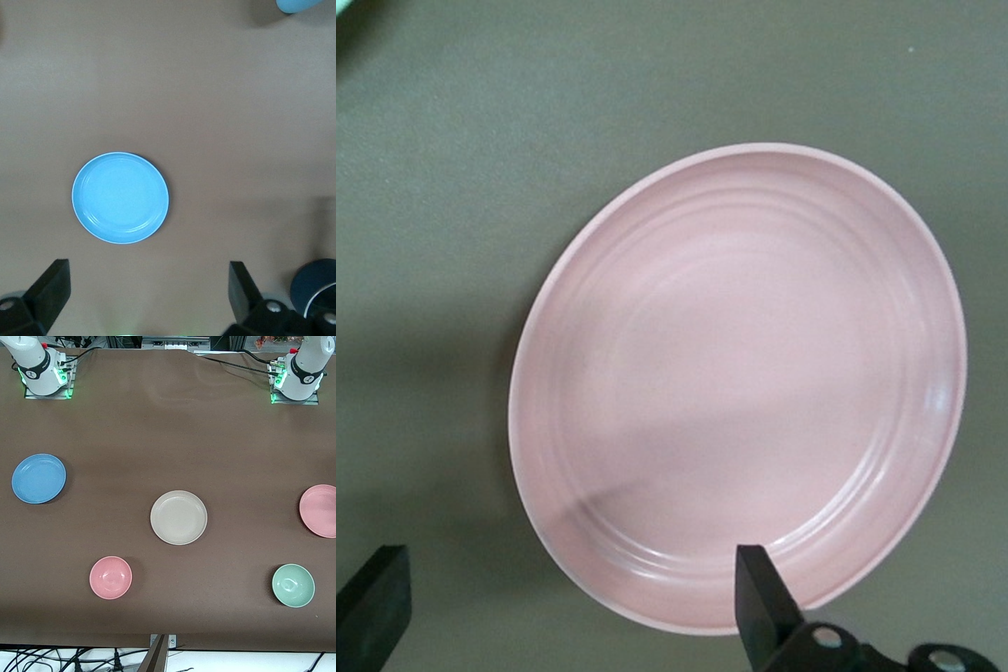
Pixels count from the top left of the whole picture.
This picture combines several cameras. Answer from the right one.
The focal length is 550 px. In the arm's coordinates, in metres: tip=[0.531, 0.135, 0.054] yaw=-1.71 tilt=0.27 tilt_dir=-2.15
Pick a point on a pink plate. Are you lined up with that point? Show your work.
Pink plate: pixel (747, 371)
Going straight down, the gripper lands at: (551, 492)
Offset right in the picture ≈ 0.089 m
Offset up in the picture ≈ 0.035 m
Picture right, in the arm's axes = (cos(yaw), sin(yaw)) = (cos(-1.71), sin(-1.71)) = (-0.139, -0.990)
Picture up, in the arm's axes = (-sin(yaw), cos(yaw)) = (0.990, -0.139)
Move = offset right × picture right + offset up × picture up = 0.089 × (-0.139, -0.990) + 0.035 × (0.990, -0.139) = (0.022, -0.093) m
Target = tip + move = (0.531, 0.135) + (0.022, -0.093) = (0.553, 0.042) m
Distance to move = √(0.022² + (-0.093)²) = 0.096 m
Lined up (within 0.02 m)? 0.096 ≥ 0.02, so no
